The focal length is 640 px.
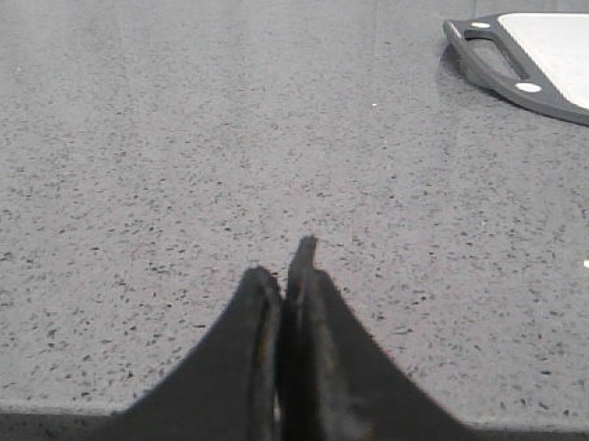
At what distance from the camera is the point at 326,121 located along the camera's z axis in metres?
0.372

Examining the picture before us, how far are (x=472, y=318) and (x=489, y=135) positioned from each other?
159 millimetres

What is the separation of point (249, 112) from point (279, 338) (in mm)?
287

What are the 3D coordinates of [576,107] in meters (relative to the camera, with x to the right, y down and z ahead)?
(0.166, -0.067, 0.374)

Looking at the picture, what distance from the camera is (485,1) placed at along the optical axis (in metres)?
0.627

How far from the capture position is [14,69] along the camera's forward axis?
1.458ft

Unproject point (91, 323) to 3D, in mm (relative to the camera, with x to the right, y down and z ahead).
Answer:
(-69, 35, 223)

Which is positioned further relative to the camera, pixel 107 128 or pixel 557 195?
pixel 107 128

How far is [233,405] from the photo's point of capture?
0.073 m

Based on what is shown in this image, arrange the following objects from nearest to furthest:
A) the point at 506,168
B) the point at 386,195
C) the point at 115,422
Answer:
the point at 115,422
the point at 386,195
the point at 506,168

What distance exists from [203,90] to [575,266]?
10.05 inches

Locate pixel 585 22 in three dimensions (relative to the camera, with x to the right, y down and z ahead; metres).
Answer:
(0.248, -0.168, 0.536)

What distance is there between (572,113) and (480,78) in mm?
71

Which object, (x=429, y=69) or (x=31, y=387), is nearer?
(x=31, y=387)

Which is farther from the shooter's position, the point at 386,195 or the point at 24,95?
the point at 24,95

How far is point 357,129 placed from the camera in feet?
1.186

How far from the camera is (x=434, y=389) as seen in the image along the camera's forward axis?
0.654ft

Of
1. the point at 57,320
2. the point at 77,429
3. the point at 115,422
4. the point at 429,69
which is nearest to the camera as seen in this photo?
the point at 115,422

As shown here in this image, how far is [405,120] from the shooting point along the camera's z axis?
373 millimetres

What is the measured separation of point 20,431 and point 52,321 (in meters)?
0.039

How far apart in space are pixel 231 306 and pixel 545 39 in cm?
46.6

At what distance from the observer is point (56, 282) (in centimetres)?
24.3

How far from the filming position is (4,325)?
8.76 inches
